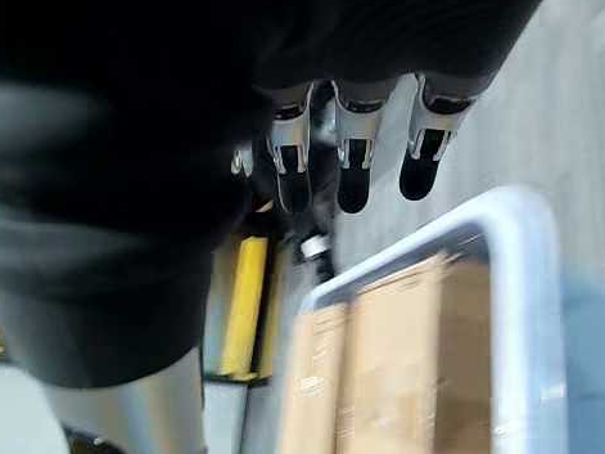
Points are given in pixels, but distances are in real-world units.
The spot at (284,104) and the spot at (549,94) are 0.894 metres apart.
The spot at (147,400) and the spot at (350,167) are 0.116 metres apart.
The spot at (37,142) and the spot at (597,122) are 0.861 metres apart.
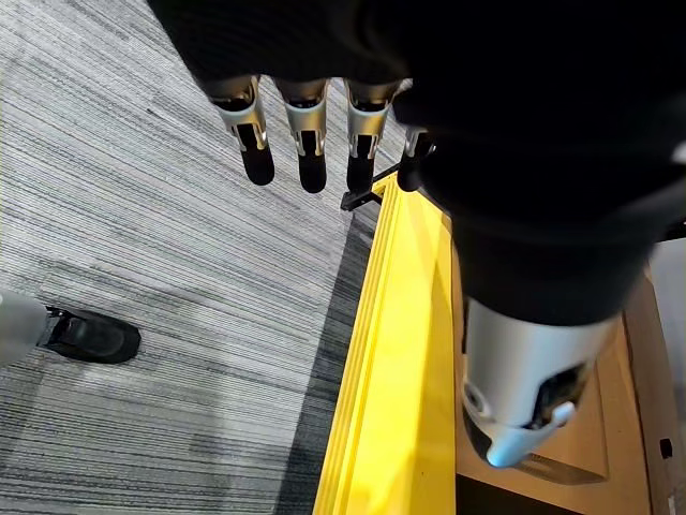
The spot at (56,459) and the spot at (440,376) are 0.552 metres apart.
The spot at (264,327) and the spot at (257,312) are 0.030 metres apart.
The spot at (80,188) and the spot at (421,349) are 0.588 metres apart.
